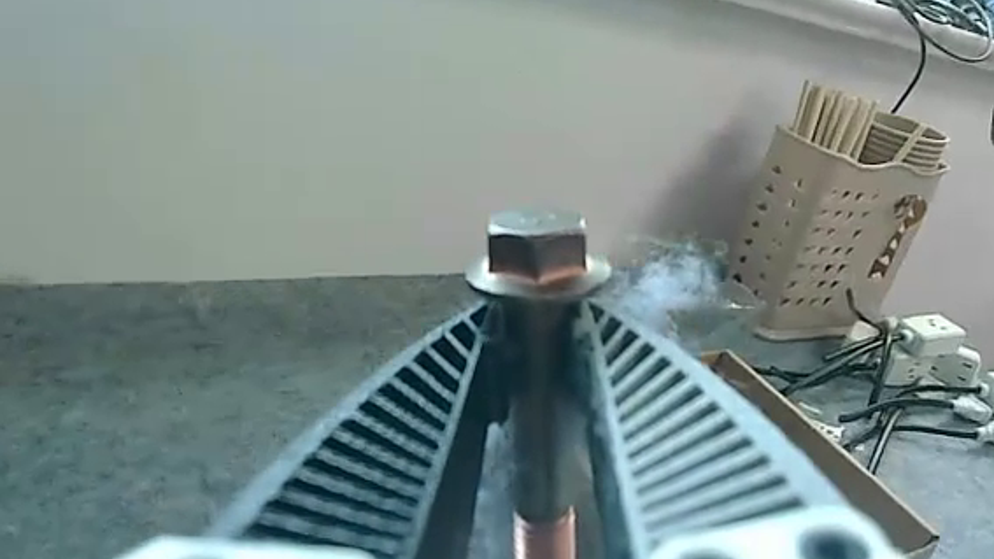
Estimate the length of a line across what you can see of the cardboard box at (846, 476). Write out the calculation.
Actual size ≈ 15.6 cm
Edge pixels: (709, 353), (930, 552)
Size in the image = √((930 - 709)² + (552 - 353)²) = 297 px
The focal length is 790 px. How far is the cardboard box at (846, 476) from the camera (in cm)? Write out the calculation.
Distance = focal length × actual size / size in the image = 790 × 15.6 / 297 = 41.5 cm
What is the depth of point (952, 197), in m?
0.86
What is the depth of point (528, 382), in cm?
11.6
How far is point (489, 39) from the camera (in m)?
0.52
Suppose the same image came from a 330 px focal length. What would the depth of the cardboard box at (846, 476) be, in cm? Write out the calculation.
Distance = focal length × actual size / size in the image = 330 × 15.6 / 297 = 17.3 cm
